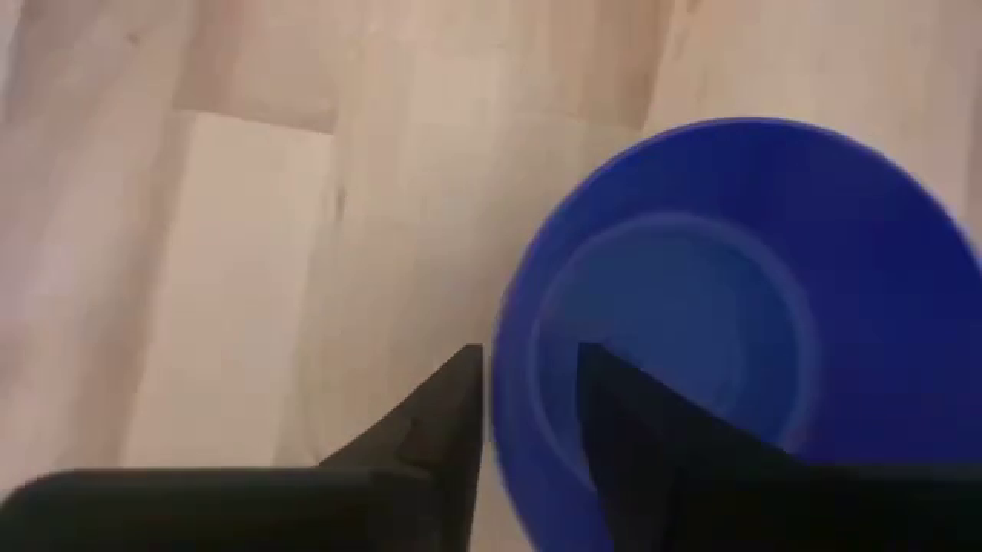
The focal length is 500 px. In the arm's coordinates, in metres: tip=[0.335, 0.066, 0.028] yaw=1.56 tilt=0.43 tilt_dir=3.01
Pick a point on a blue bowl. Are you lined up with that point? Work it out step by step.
Blue bowl: pixel (748, 255)
Where the gripper would land: (521, 356)
Offset right in the picture: about 0.066 m
Offset up in the picture: about 0.028 m
Picture right, in the arm's axes = (cos(yaw), sin(yaw)) = (cos(1.56), sin(1.56)) = (0.011, 1.000)
Picture up, in the arm's axes = (-sin(yaw), cos(yaw)) = (-1.000, 0.011)
Move = offset right * picture right + offset up * picture up = 0.066 * (0.011, 1.000) + 0.028 * (-1.000, 0.011) = (-0.027, 0.066) m
Target = tip + move = (0.335, 0.066) + (-0.027, 0.066) = (0.308, 0.132) m
Distance to move = sqrt((-0.027)^2 + 0.066^2) = 0.071 m
Lined up (within 0.02 m)? 0.071 >= 0.02, so no
